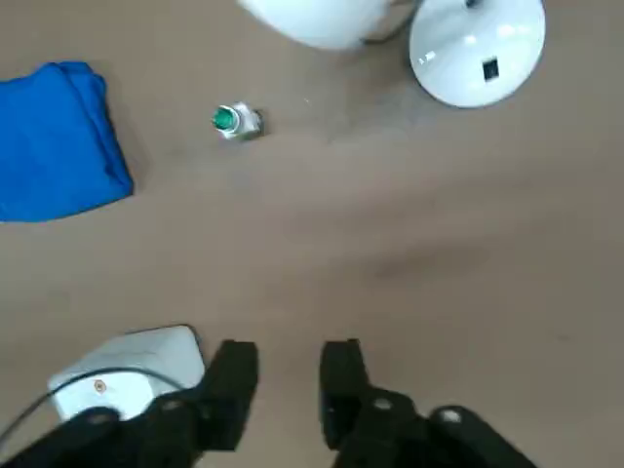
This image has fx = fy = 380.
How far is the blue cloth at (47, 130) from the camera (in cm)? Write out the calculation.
Actual size: about 17.6 cm
Endpoints: (32, 75), (70, 214)
Size in the image = sqrt((70 - 32)^2 + (214 - 75)^2) = 144 px
Depth = focal length * actual size / size in the image = 380 * 17.6 / 144 = 46.4 cm
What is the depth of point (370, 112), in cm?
44.9
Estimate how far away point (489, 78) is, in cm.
39.9
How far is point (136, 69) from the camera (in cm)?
47.0
